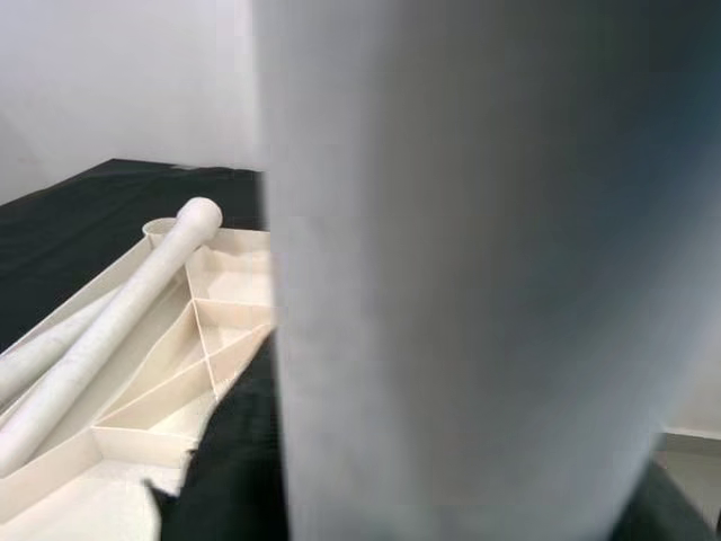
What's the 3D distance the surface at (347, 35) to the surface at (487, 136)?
0.017m
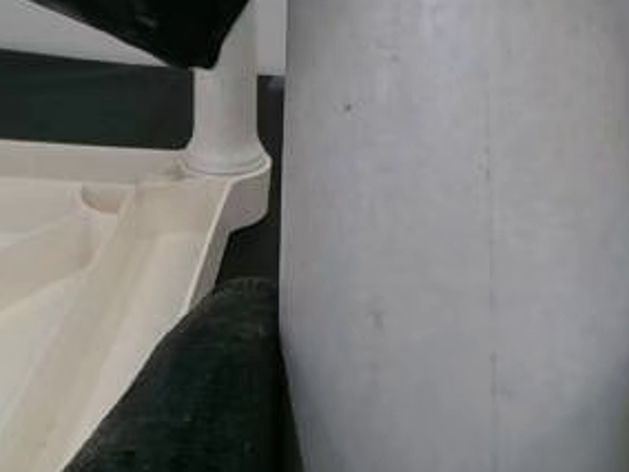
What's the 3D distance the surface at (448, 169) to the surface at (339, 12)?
0.019m
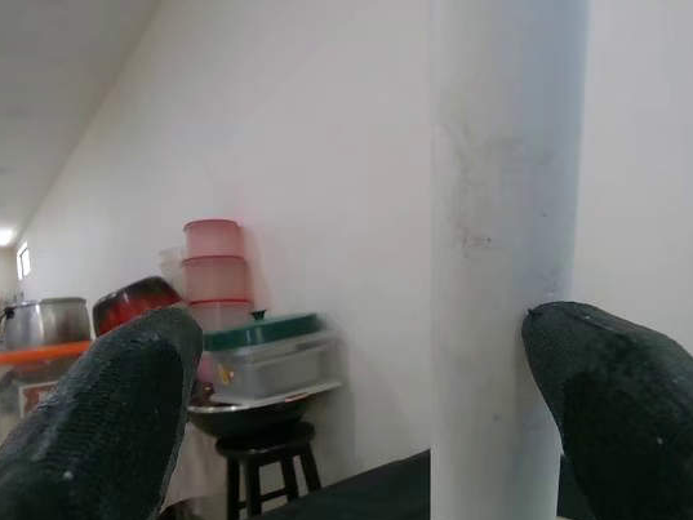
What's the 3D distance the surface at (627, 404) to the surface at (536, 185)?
0.042m
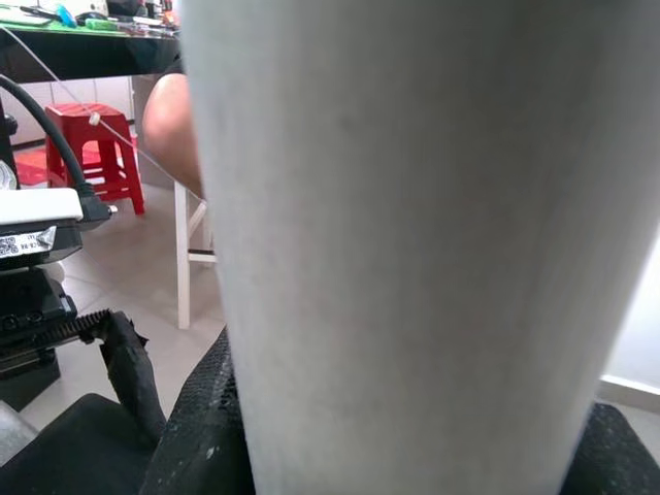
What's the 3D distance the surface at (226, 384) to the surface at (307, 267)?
0.028m
